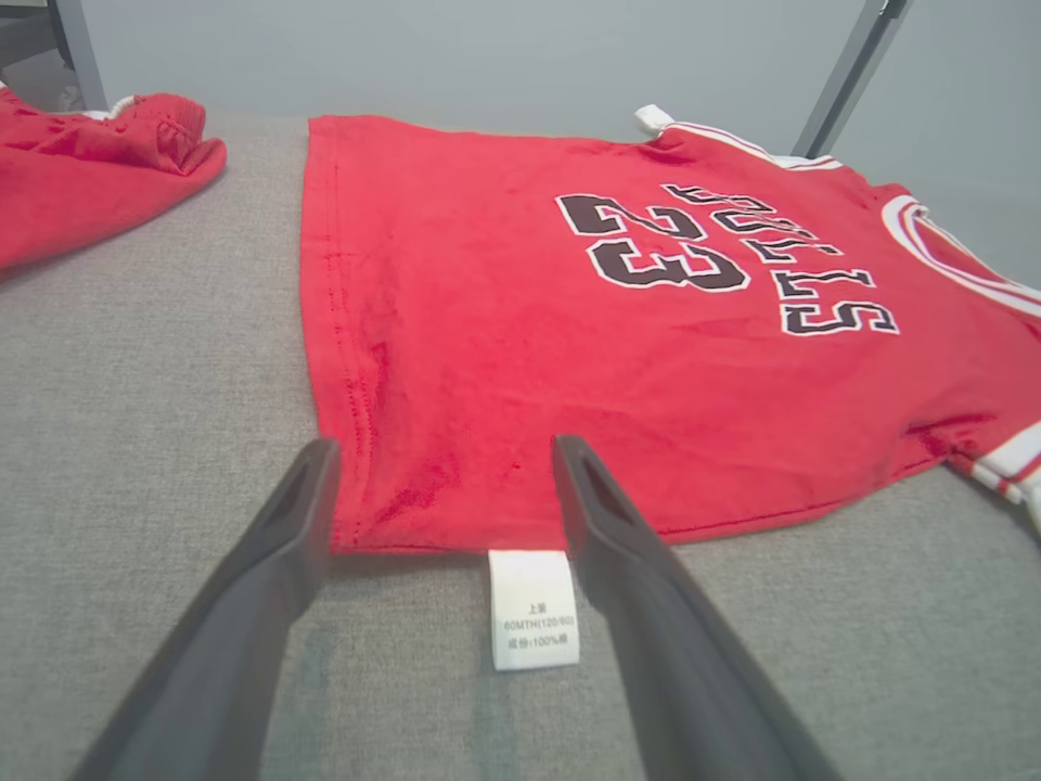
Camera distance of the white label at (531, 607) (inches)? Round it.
6 in
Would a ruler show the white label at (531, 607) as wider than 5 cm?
No
